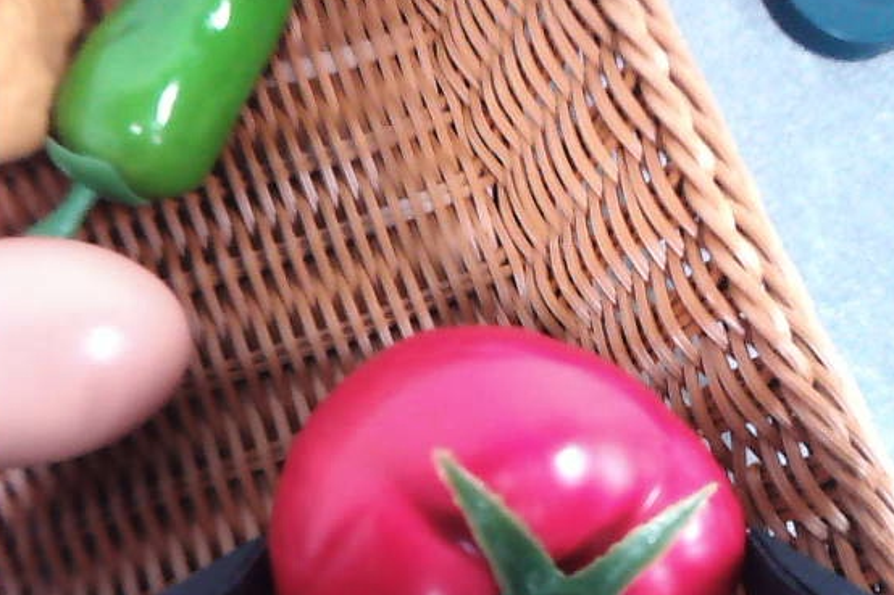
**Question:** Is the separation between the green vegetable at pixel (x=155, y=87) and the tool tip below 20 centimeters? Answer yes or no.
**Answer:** Yes

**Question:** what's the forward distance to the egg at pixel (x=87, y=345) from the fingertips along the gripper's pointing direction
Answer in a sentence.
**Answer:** The forward distance from the fingertips along the gripper's axis to the egg at pixel (x=87, y=345) is 2.5 centimeters.

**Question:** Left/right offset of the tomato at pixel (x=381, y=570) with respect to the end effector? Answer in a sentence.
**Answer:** The TCP must translate sideways to align with the tomato at pixel (x=381, y=570), by 1.9 centimeters left.

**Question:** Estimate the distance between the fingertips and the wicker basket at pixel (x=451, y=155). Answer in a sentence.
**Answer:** Measured from the fingertips, the wicker basket at pixel (x=451, y=155) is 11.0 centimeters away.

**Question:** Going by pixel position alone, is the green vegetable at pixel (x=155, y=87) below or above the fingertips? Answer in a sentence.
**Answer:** The green vegetable at pixel (x=155, y=87) appears above the fingertips in the photo.

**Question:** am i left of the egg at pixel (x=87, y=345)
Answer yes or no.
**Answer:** No

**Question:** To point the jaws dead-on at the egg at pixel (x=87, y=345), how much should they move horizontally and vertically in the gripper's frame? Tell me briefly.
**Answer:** You'd move 7.9 centimeters left and 2.9 centimeters up.

